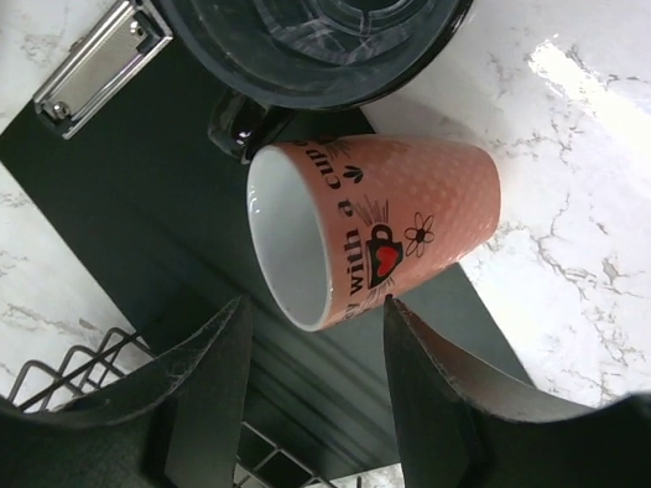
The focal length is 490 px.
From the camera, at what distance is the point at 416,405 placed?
0.10 metres

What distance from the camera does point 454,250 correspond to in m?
0.18

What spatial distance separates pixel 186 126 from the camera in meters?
0.26

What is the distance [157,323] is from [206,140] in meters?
0.14

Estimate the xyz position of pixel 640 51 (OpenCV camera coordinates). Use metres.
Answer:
(0.121, -0.074, 0.185)

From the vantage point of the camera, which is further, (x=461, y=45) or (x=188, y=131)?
(x=188, y=131)

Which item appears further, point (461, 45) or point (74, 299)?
point (74, 299)

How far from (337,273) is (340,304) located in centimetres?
1.3

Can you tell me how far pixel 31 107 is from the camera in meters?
0.28

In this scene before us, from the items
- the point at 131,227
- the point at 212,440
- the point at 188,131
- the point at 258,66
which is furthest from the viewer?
the point at 131,227

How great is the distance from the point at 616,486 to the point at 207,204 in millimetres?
255

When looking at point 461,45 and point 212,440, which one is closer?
point 212,440

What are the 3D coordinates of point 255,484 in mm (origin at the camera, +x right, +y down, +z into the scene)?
(-53, 182, 365)

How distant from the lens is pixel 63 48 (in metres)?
0.26

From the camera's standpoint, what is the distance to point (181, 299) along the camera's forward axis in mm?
309

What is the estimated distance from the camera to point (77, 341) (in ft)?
1.18

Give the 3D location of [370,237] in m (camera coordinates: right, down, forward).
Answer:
(0.014, -0.002, 0.151)

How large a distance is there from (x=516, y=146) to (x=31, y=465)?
0.21 meters

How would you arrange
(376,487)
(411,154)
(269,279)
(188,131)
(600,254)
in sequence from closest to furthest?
(411,154) < (269,279) < (600,254) < (188,131) < (376,487)

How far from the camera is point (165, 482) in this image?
6.7 centimetres

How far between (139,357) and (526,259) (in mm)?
266

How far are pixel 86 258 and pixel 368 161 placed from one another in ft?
0.78

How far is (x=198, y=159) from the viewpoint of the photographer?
26.2 cm
